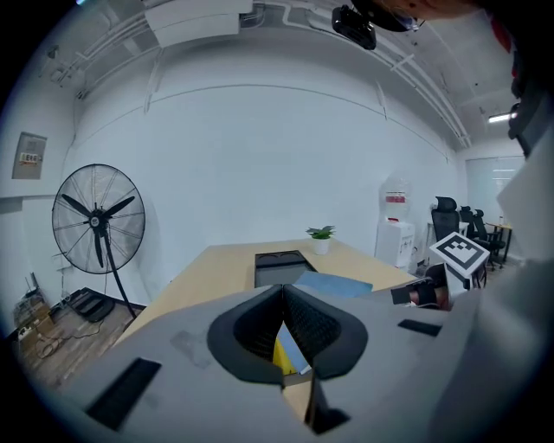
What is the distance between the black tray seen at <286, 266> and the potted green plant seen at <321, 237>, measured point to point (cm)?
31.1 cm
